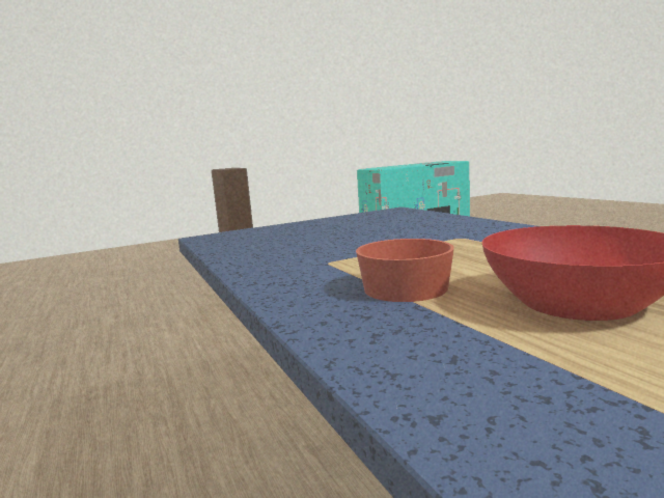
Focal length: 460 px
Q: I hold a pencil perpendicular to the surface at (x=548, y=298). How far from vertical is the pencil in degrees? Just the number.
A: 52
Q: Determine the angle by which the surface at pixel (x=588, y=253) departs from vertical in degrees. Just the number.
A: 34
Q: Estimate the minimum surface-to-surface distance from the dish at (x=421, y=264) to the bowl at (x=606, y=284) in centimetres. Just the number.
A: 3
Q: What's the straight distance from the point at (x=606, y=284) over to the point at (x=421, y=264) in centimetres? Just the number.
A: 16
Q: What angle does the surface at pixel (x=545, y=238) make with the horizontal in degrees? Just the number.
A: 69
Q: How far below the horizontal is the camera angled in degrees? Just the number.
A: 12
